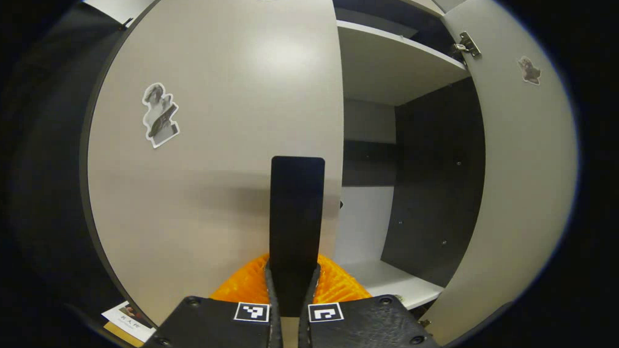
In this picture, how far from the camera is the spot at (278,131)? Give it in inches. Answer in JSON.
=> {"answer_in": 4.9}
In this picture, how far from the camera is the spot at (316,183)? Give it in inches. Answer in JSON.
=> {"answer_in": 3.9}
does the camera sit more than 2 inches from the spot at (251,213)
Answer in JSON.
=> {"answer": true}
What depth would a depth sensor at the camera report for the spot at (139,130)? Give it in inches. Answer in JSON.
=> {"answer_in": 4.2}
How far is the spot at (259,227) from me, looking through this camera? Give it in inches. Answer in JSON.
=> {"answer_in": 5.0}
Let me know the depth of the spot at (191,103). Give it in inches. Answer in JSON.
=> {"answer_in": 4.5}
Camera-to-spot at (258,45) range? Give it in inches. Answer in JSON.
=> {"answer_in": 4.7}
